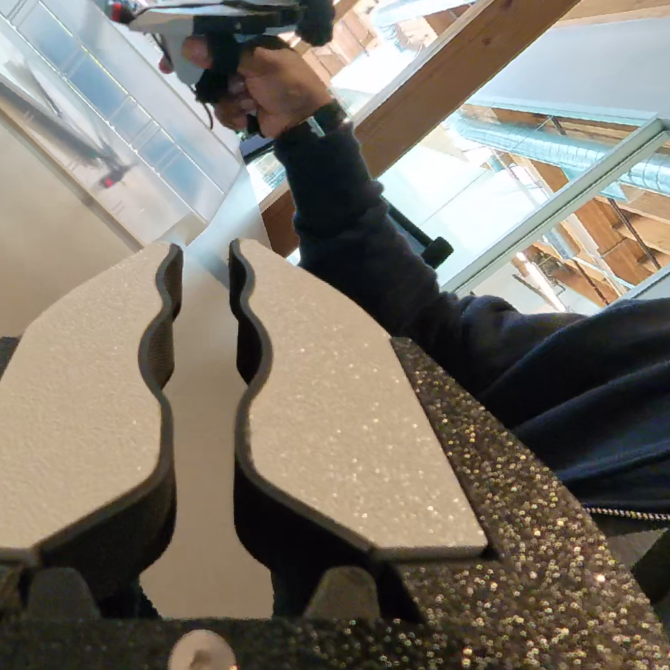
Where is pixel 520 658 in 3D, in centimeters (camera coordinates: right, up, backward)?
(1.6, -3.1, -6.1)

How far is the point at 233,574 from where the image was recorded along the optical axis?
0.236 metres

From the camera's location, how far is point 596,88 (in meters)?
3.856

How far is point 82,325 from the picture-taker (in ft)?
0.291

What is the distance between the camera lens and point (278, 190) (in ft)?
6.200

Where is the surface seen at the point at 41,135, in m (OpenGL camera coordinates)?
(-0.221, 0.151, -0.363)

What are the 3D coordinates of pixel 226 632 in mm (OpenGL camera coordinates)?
(-11, -28, -53)

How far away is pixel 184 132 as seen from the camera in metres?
0.376

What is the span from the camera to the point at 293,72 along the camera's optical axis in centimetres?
47.0

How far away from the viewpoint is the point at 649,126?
323.8 cm

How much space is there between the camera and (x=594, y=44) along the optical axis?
429.1 centimetres

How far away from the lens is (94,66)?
13.53 inches
